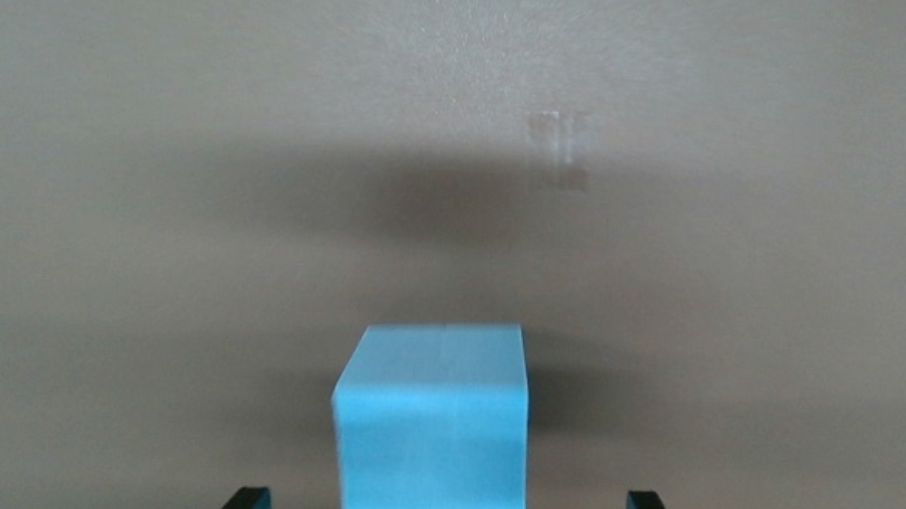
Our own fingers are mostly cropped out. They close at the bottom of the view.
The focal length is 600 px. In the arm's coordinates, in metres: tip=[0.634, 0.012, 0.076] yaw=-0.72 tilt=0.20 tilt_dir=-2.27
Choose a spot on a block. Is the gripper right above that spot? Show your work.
Block: pixel (433, 444)
Spot straight below the gripper: (456, 439)
Gap right in the picture: about -0.006 m
Gap up in the picture: about -0.002 m
Picture right, in the arm's axes = (cos(yaw), sin(yaw)) = (cos(-0.72), sin(-0.72)) = (0.752, -0.659)
Picture up, in the arm's axes = (-sin(yaw), cos(yaw)) = (0.659, 0.752)
Move = gap right * picture right + gap up * picture up = -0.006 * (0.752, -0.659) + (-0.002) * (0.659, 0.752) = (-0.006, 0.002) m
Goal = tip + move = (0.634, 0.012) + (-0.006, 0.002) = (0.628, 0.014) m
Distance to move = sqrt((-0.006)^2 + 0.002^2) = 0.006 m
Lined up (within 0.02 m)? 0.006 < 0.02, so yes
